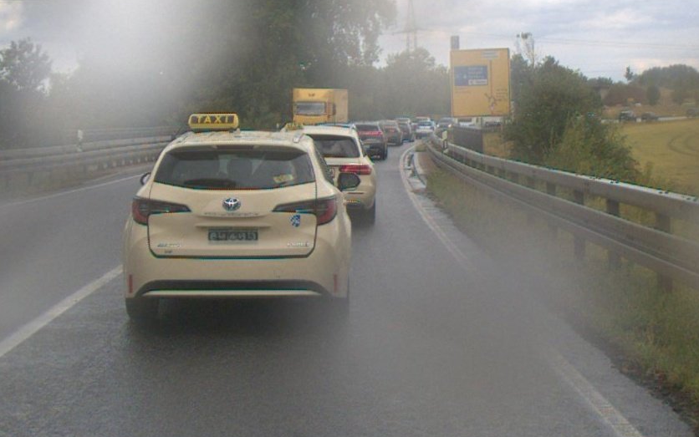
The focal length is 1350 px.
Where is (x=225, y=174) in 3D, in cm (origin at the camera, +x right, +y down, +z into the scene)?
(-105, -35, 1138)

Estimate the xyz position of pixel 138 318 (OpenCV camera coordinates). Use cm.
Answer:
(-154, 69, 989)

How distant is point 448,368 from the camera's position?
8.71m

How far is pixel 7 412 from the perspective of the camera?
7.36 m

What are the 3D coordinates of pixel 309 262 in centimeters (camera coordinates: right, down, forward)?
(-29, 30, 975)

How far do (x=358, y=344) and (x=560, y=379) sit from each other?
175cm

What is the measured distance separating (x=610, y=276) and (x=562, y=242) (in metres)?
3.95

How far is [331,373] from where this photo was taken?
330 inches

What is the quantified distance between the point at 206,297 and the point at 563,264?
5.66 meters

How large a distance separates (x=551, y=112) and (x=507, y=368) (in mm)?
24351

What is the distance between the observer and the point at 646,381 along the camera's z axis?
8.22 m

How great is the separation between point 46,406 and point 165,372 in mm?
1285

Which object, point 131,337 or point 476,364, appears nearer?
point 476,364

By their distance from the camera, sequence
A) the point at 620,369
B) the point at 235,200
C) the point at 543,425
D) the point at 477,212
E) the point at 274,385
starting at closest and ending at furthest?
the point at 543,425 < the point at 274,385 < the point at 620,369 < the point at 235,200 < the point at 477,212

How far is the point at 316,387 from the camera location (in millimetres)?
7965

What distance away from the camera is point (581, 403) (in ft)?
24.8

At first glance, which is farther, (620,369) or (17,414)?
(620,369)

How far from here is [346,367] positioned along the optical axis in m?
9.84

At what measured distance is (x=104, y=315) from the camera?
429 inches

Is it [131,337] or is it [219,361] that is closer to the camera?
[219,361]

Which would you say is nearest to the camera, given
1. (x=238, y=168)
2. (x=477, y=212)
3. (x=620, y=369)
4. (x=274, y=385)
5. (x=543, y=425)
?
(x=543, y=425)

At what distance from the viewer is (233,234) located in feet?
31.9

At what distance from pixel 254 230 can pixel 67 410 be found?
275 centimetres
